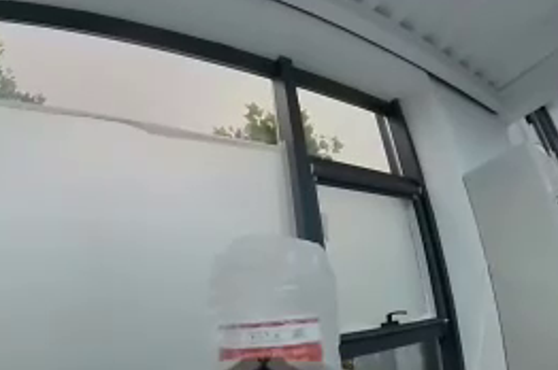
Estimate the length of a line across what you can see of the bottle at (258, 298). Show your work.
Physical span ~ 24.5 cm
Endpoints: (209, 298), (335, 300)
Span in the image = sqrt((335 - 209)**2 + (300 - 298)**2) = 126 px
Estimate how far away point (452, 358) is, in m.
1.51
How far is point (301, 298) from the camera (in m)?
0.57
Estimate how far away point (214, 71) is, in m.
1.61
